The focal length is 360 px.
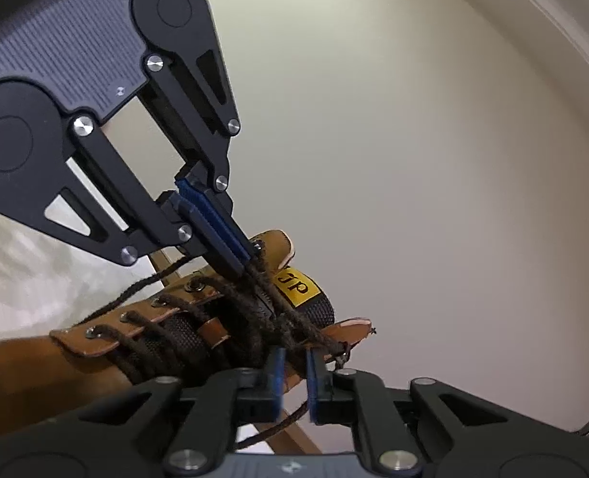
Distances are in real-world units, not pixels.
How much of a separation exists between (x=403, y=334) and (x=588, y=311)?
1.134 m

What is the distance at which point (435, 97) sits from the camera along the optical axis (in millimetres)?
1659

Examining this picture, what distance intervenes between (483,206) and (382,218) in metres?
0.534

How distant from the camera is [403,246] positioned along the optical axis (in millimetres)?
1690

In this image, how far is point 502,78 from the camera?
157.4 centimetres

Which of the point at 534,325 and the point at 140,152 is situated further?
the point at 140,152

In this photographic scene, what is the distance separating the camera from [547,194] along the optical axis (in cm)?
152.5

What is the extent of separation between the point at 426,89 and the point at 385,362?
4.734 feet

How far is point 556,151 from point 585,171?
21.8cm

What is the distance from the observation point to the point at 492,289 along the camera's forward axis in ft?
5.214

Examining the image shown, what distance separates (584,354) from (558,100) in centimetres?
145.5

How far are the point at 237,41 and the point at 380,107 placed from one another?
943mm

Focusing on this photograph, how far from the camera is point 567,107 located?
1.482 m

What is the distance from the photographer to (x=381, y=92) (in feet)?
5.638

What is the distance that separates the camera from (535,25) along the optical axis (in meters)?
1.423

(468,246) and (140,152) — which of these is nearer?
(468,246)

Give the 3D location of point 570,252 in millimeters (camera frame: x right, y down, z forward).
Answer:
(1485, 31, 1489)

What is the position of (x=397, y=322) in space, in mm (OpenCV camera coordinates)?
(517, 413, 1690)

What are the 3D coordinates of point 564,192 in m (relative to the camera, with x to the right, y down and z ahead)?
(1.447, -0.294, 1.500)

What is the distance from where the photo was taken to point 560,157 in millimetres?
1504
